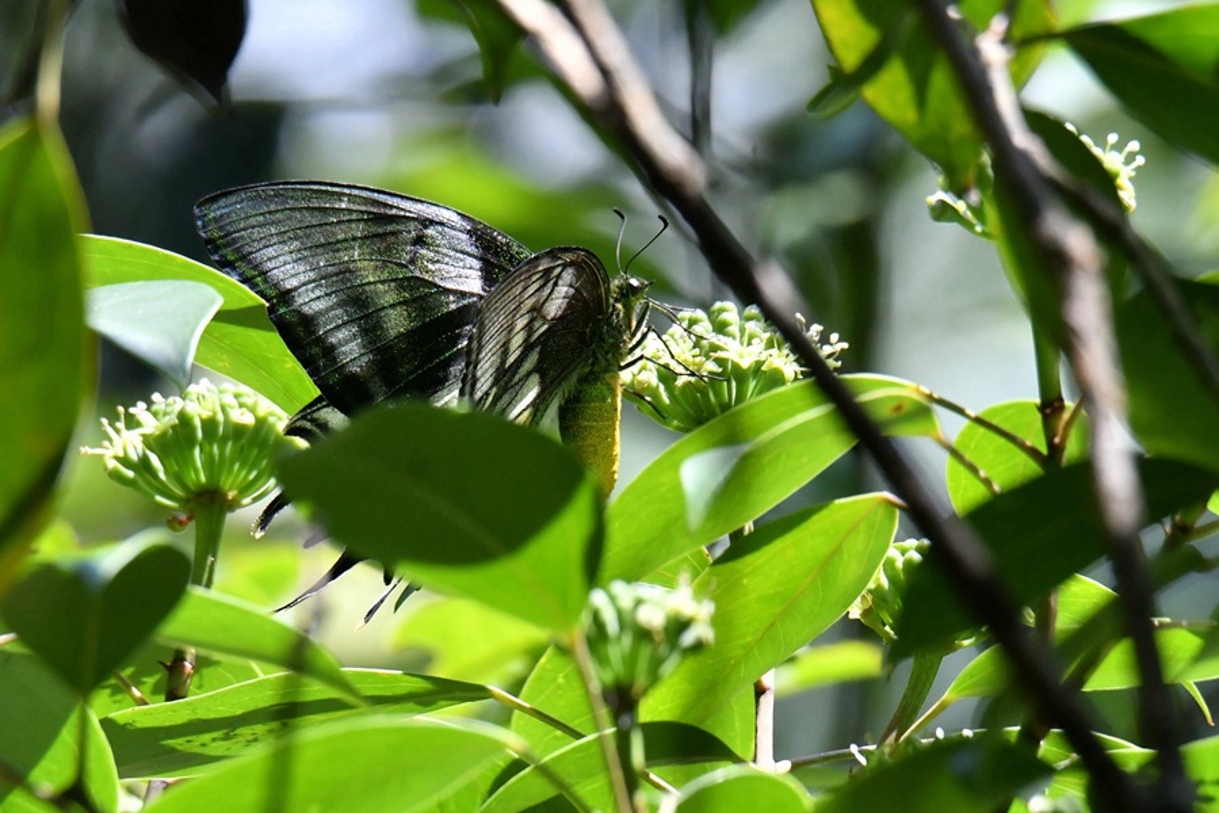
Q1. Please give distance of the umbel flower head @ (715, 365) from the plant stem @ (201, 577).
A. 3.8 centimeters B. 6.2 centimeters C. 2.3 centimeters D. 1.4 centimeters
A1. B. 6.2 centimeters

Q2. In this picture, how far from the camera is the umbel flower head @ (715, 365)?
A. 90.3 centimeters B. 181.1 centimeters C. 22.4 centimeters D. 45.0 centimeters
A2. C. 22.4 centimeters

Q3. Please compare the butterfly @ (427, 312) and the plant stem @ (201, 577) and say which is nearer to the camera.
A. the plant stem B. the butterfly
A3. A. the plant stem

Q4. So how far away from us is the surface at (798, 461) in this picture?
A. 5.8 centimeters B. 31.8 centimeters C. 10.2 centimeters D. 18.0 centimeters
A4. D. 18.0 centimeters

